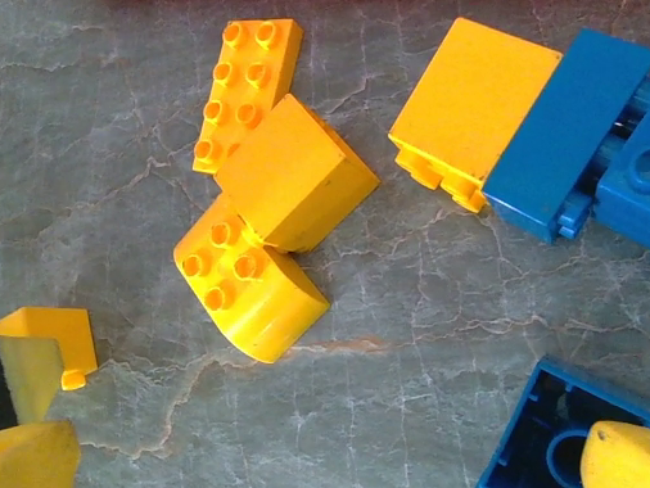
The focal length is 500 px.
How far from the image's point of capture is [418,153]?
14.1 cm

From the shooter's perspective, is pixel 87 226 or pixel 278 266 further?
pixel 87 226

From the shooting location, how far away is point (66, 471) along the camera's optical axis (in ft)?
0.292

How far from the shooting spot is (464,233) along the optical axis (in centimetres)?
16.2

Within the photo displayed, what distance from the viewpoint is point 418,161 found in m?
0.145

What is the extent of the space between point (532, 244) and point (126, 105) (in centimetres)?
19.4

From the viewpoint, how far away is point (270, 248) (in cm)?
17.7

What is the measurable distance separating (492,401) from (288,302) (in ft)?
0.237

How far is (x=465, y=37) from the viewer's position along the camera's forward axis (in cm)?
13.9

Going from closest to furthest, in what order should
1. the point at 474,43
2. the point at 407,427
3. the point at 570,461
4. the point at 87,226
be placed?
the point at 570,461
the point at 474,43
the point at 407,427
the point at 87,226

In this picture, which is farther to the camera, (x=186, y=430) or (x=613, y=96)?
(x=186, y=430)

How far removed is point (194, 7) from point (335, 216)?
0.130m

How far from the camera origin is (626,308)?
0.139 m

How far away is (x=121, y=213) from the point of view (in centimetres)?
23.3

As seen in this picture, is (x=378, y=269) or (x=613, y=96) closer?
(x=613, y=96)

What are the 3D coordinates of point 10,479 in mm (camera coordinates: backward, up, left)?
(-74, -35, 47)

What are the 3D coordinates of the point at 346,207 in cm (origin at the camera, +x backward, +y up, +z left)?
(-17.5, 1.3, -0.7)

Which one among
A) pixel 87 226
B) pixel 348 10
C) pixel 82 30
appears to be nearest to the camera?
pixel 348 10

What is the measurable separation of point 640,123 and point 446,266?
70 mm

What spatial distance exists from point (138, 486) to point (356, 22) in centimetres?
20.6

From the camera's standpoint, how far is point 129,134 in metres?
0.238

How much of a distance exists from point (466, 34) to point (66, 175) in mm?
207

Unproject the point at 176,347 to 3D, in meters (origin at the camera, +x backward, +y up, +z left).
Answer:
(-0.207, -0.043, 0.061)
